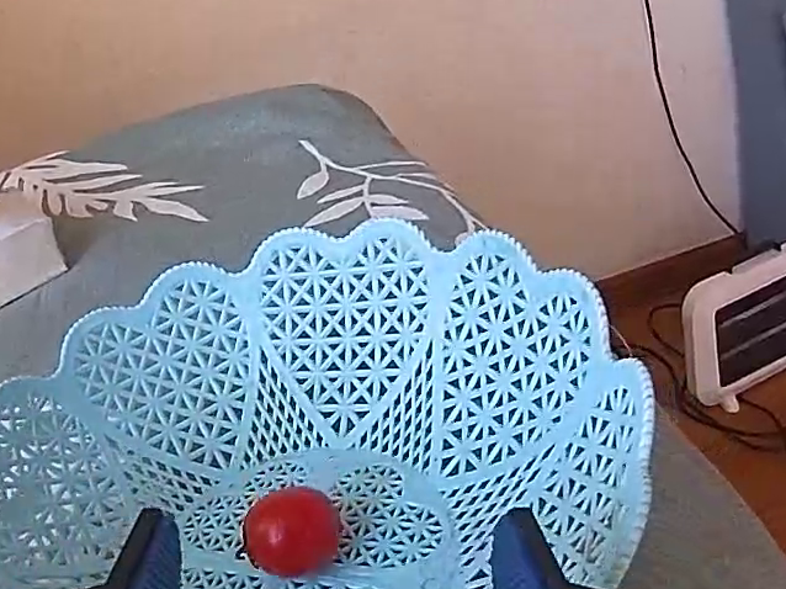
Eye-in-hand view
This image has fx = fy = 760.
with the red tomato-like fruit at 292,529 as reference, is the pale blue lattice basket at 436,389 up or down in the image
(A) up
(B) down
A
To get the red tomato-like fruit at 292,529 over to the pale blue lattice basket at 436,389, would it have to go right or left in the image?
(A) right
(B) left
A
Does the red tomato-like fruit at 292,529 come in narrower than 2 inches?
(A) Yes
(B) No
A
